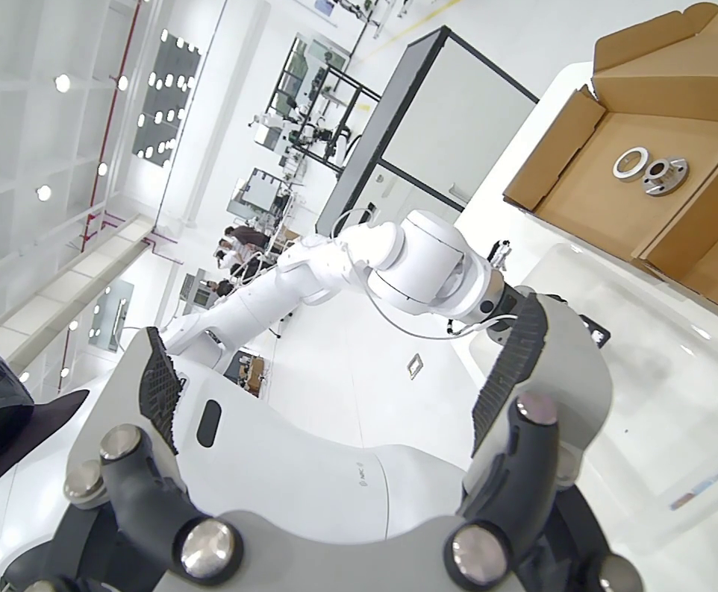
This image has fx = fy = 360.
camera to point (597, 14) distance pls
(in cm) 187.3cm.
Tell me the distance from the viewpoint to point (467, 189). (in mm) 1094mm.
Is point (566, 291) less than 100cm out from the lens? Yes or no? Yes.
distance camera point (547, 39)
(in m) 2.229m.
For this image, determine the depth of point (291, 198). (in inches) 164.3in.
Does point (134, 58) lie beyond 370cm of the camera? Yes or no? Yes.
